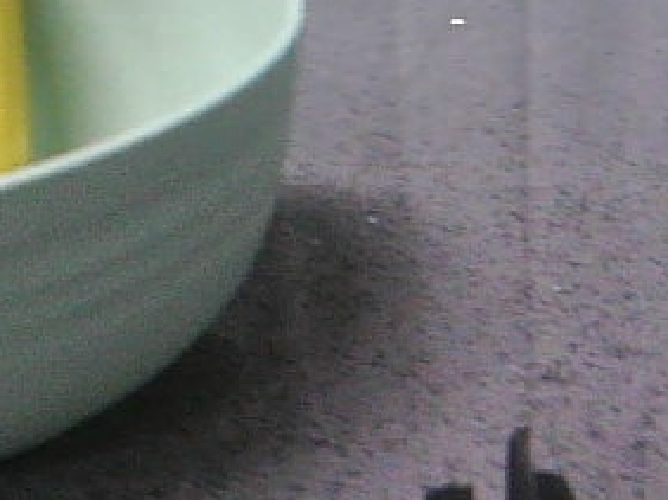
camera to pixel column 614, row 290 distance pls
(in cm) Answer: 33.9 cm.
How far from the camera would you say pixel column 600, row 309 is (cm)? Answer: 33.1 cm.
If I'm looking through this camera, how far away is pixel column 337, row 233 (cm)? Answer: 38.9 cm.
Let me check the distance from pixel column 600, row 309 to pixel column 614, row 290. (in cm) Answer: 1.1 cm.
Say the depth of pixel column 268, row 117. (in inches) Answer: 10.6 in.
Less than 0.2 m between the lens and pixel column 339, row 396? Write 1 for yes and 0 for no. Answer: 0
